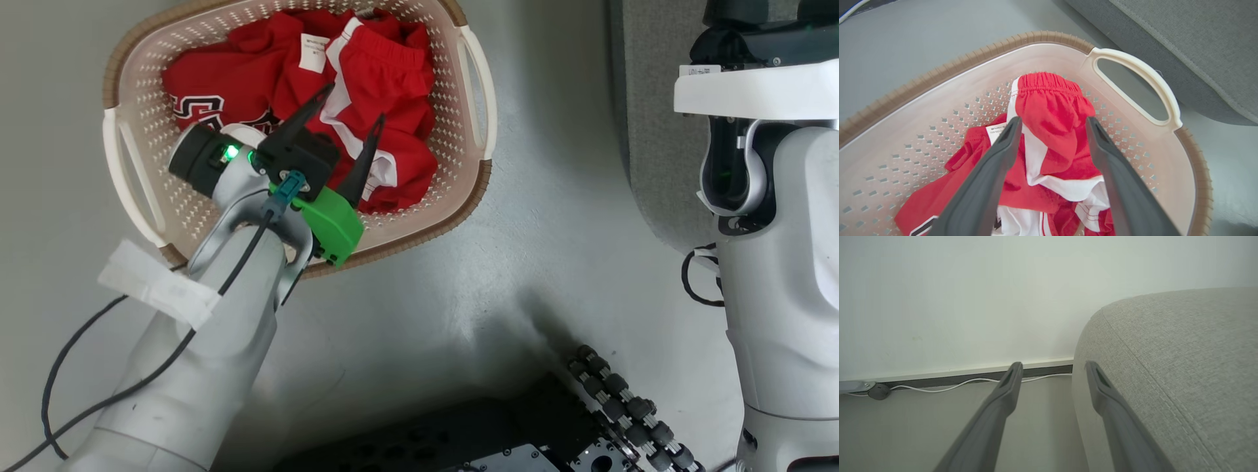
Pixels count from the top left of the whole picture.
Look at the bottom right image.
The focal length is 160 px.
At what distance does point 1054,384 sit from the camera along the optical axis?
0.52 meters

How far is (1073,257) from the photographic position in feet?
1.18

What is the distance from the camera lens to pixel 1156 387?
0.439 ft

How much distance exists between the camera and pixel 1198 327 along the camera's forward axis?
0.502 feet

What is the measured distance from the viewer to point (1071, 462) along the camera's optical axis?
35.0 cm

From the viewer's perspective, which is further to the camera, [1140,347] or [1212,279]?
[1212,279]

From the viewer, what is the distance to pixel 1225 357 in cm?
12.1

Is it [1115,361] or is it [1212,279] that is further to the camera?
[1212,279]

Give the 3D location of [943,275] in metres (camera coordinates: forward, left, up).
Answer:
(0.358, 0.235, 0.175)

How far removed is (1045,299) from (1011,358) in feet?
0.72

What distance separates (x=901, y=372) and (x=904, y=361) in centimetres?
5.8

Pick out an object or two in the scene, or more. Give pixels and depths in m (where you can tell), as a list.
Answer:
- white cable (955, 387)
- pale wall (953, 301): 0.396 m

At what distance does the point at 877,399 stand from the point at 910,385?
11.2 cm

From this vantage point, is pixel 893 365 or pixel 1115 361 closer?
pixel 1115 361

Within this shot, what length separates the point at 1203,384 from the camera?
0.376ft

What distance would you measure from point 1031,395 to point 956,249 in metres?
0.41

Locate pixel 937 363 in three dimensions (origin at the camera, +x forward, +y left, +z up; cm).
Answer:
(50.9, 35.2, -3.4)

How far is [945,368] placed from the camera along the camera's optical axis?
1.718 feet
